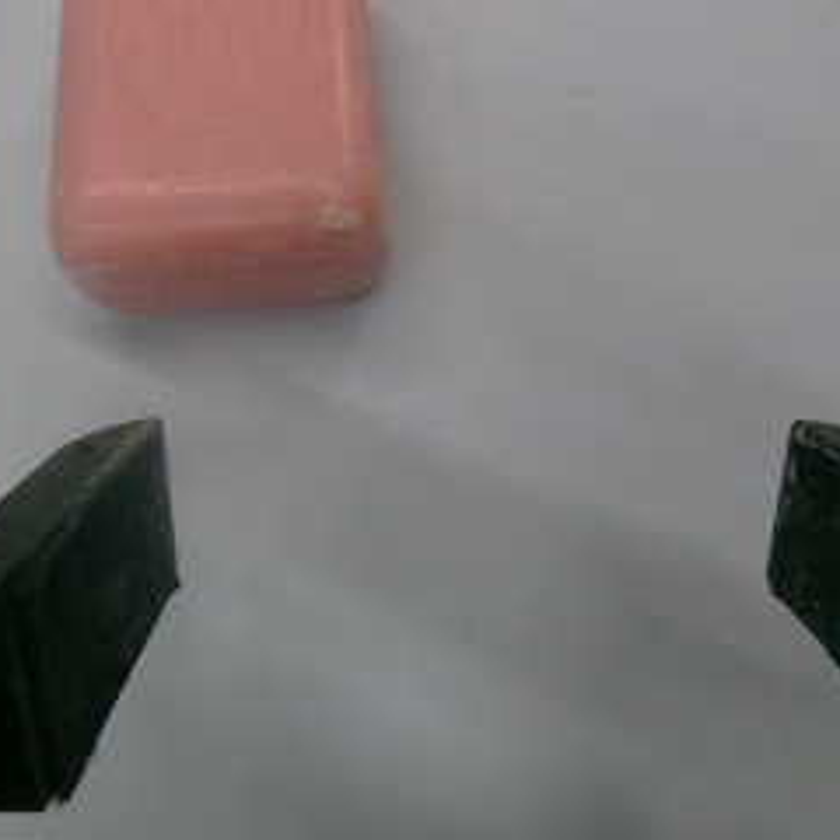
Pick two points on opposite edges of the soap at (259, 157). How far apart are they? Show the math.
Physical size ~ 5.0 cm
Edge pixels: (54, 157), (379, 157)
Size in pixels = 379 - 54 = 325 px
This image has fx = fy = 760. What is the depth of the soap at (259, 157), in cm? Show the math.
Distance = focal length * physical size / size in pixels = 760 * 5.0 / 325 = 11.7 cm
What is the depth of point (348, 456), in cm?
13.0
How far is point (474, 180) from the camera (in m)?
0.145
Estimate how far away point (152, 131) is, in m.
0.117
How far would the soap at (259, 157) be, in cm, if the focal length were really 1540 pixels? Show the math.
Distance = focal length * physical size / size in pixels = 1540 * 5.0 / 325 = 23.7 cm
